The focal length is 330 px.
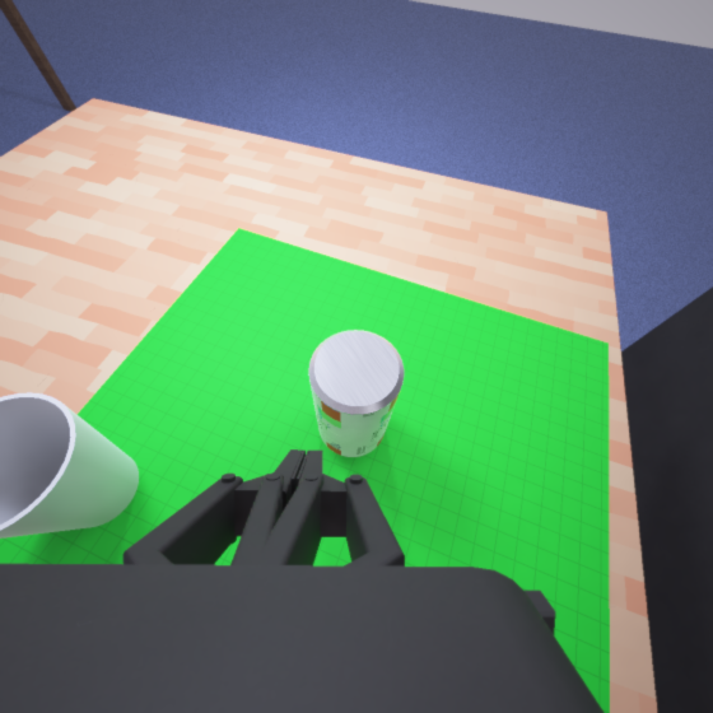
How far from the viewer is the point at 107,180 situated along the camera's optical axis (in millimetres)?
514

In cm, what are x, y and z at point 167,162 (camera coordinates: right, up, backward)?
(-30.8, 31.6, -54.3)

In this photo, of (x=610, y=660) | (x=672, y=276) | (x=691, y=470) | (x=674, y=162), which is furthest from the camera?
(x=674, y=162)

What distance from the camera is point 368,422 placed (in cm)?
23.0

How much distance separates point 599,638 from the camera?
0.26 m

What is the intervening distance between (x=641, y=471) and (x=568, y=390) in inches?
16.78

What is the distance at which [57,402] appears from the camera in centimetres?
22.4

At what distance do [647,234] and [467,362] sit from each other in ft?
6.21

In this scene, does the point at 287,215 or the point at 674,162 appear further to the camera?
the point at 674,162

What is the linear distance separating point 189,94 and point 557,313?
2.72 m

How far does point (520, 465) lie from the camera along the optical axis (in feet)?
1.05

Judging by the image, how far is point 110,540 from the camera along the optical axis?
0.903 ft

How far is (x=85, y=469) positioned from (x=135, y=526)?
90 millimetres

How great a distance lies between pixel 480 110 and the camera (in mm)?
2195

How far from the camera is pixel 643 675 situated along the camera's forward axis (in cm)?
24.6

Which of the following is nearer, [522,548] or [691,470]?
[522,548]

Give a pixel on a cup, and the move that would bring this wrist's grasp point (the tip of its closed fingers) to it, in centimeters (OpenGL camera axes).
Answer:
[37, 458], offset (-23.2, -3.3, -11.8)

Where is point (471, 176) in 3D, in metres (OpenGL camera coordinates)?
(0.626, 0.979, -1.813)

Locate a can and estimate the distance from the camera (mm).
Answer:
(354, 390), 219 mm
